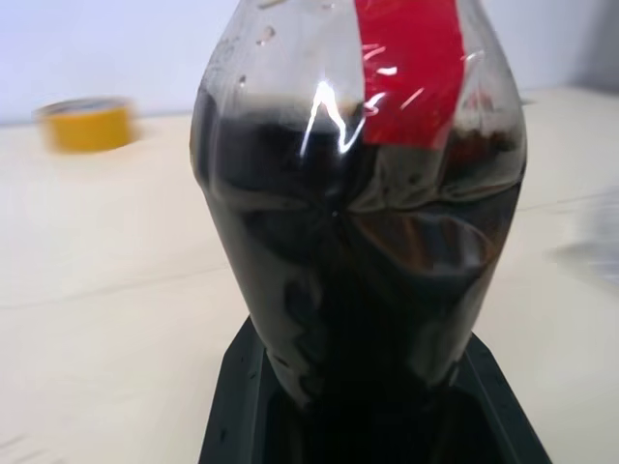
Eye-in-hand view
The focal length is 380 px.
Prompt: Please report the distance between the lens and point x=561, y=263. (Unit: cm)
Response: 22.0 cm

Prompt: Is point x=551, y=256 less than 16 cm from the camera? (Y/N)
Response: N

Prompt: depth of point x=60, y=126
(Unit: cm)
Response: 36.1 cm

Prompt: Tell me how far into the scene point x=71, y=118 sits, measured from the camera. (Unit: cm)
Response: 35.8 cm

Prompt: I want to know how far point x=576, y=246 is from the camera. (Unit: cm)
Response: 23.5 cm

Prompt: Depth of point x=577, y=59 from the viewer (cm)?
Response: 76.9 cm

